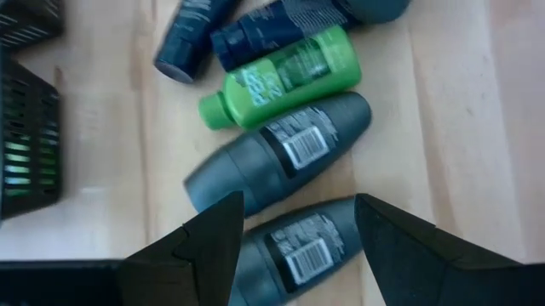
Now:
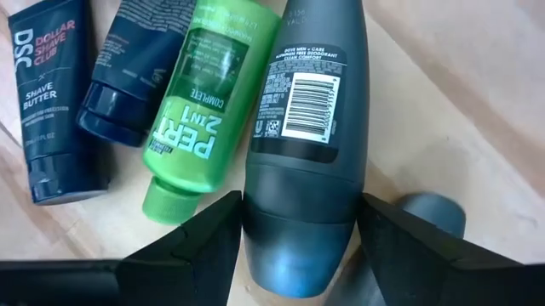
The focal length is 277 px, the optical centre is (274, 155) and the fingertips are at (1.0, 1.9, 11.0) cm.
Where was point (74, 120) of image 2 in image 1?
[209, 31]
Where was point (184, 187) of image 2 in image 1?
[232, 110]
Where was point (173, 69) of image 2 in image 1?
[282, 47]
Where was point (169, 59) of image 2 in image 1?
[285, 41]
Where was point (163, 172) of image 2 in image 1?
[228, 93]
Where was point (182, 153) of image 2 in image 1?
[247, 92]
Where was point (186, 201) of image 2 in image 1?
[225, 120]
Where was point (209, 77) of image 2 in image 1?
[297, 69]
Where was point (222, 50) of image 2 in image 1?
[316, 63]
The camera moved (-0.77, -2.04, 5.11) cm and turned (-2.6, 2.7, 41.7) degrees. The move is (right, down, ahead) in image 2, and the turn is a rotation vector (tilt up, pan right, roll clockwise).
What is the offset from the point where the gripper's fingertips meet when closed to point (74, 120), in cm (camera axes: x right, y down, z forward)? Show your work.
Match in image 1: (209, 31)
Lens distortion: small
Corrected for the turn = (209, 31) rotated by (2.6, -2.7, -41.7) degrees = (122, 97)
Disparity in x = 122 − 74 = 48 px
Pixels from centre = 122 − 274 = -152 px
Depth = (focal length × move right − pixels from centre × move ahead) / disparity = (277 × (-0.77) − (-152) × 5.11) / 48 = (-213.29 − (-776.72)) / 48 = 563.43 / 48 = 11.7 cm
Right of the camera ≈ -8.6 cm
Down from the camera ≈ -1.5 cm
From the fingertips = (right, down, depth) − fingertips = (-8.6, -1.5, 11.7) − (1.0, 1.9, 11.0) = (-9.6, -3.4, 0.7) cm
If I closed now, would that point be between the fingertips? no
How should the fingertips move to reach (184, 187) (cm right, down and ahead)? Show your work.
Match in image 1: (232, 110)
Lens distortion: small
Corrected for the turn = (232, 110) rotated by (2.6, -2.7, -41.7) degrees = (195, 142)
Disparity in y = 142 − 187 = -45 px
Pixels from centre = 142 − 155 = -13 px
Depth = (focal length × move down − pixels from centre × move ahead) / disparity = (277 × (-2.04) − (-13) × 5.11) / (-45) = (-565.08 − (-66.43)) / (-45) = -498.65 / (-45) = 11.1 cm
Right of the camera = (x − centre x) × depth / focal length = (184 − 274) × 11.1 / 277 = -3.6 cm
Down from the camera = (y − centre y) × depth / focal length = (187 − 155) × 11.1 / 277 = 1.3 cm
From the fingertips = (right, down, depth) − fingertips = (-3.6, 1.3, 11.1) − (1.0, 1.9, 11.0) = (-4.6, -0.6, 0.1) cm
If I closed now, would that point be between the fingertips? maybe
